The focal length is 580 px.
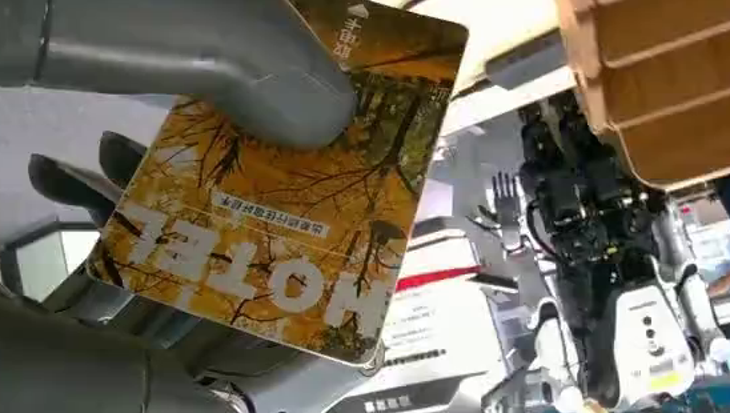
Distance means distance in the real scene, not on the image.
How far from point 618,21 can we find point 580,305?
2028 millimetres

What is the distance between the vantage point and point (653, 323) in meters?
1.917

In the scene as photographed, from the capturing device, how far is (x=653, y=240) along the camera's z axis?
2.094 meters

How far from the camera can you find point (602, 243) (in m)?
2.045

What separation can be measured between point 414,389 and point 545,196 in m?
6.111

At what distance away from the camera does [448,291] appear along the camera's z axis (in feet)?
24.858

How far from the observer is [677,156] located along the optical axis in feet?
0.679

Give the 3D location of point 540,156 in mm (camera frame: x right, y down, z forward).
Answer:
(628, -179, 2123)

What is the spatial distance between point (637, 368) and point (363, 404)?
649.5 centimetres

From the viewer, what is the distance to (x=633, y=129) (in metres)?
0.211

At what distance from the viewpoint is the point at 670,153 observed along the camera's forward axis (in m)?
0.208

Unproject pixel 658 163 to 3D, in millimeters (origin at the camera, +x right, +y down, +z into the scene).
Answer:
(103, -15, 209)

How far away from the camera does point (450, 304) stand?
7.551 metres

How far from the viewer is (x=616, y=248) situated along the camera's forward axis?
206.6 centimetres

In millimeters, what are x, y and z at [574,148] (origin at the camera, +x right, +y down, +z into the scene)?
(756, -208, 2138)

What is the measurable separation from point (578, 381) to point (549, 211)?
591 mm
